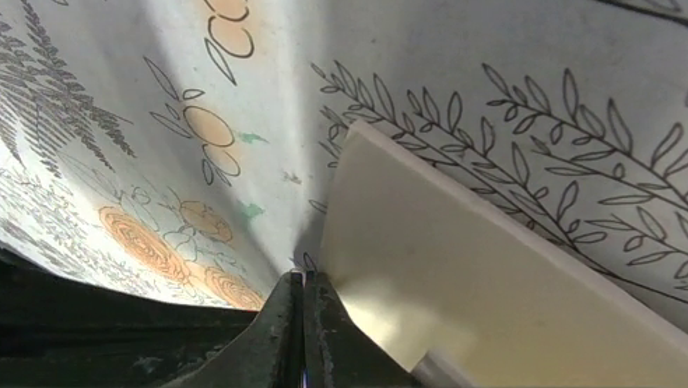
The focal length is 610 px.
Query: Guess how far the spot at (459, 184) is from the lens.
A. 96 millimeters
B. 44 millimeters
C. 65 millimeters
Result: A.
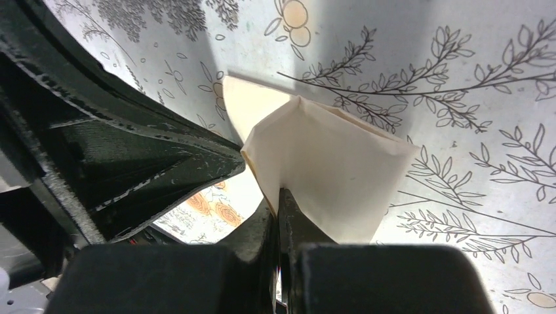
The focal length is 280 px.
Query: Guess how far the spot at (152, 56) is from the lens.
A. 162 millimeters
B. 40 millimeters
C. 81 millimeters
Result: A.
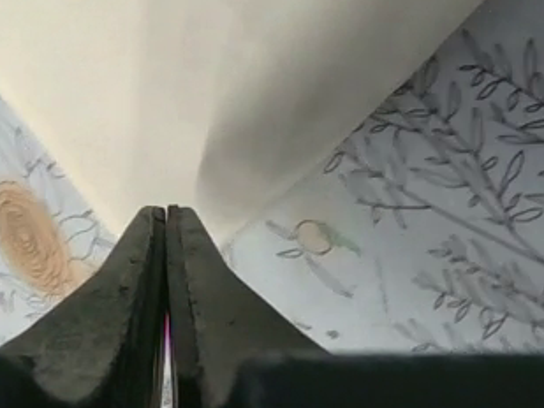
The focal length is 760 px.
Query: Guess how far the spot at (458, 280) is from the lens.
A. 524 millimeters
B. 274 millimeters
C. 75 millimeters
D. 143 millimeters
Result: D.
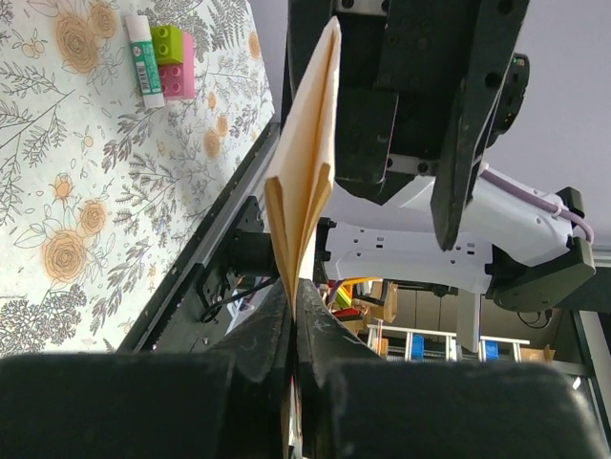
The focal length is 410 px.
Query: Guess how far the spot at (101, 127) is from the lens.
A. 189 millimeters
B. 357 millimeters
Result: B.
